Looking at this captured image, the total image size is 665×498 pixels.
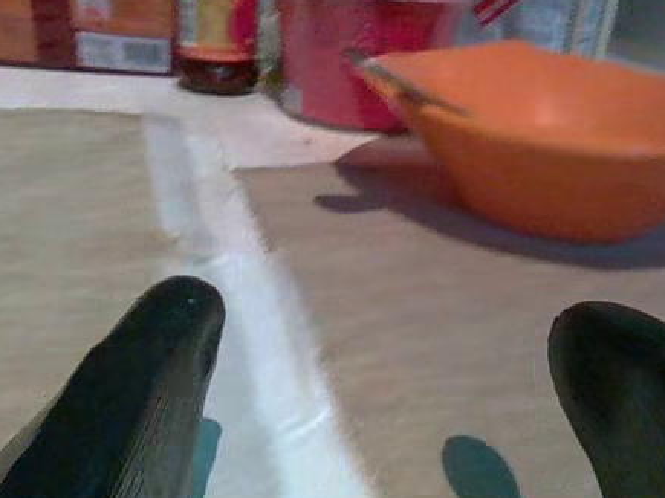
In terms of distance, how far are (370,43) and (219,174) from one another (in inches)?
4.90

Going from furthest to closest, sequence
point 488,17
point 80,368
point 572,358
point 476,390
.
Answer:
1. point 488,17
2. point 476,390
3. point 572,358
4. point 80,368

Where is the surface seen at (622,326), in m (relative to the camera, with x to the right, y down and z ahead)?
(0.041, 0.011, 0.086)

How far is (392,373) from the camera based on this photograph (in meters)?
0.170

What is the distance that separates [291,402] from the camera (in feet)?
0.512

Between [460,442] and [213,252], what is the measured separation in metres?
0.117

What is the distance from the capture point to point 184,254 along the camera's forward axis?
0.733 feet

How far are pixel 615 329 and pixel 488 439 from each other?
0.237ft

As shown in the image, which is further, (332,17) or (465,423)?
(332,17)

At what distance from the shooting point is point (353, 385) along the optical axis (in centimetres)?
16.4

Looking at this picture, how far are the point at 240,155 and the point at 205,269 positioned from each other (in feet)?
0.429

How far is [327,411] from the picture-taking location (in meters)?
0.154

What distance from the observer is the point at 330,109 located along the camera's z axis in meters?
0.385

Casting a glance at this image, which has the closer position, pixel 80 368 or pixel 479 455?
pixel 80 368

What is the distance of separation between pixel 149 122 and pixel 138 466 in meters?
0.325

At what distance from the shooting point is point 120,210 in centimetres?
25.2

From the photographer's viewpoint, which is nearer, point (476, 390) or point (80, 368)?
point (80, 368)

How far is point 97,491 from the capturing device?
0.058 meters

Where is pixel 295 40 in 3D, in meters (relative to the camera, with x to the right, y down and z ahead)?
(-0.022, -0.124, 0.377)

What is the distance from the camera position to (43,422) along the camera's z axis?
0.066 metres

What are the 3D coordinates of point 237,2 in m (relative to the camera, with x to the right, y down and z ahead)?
(-0.063, -0.163, 0.421)

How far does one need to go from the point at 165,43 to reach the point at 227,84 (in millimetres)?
65

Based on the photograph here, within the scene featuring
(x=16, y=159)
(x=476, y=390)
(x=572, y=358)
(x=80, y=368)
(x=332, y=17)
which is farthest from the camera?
(x=332, y=17)
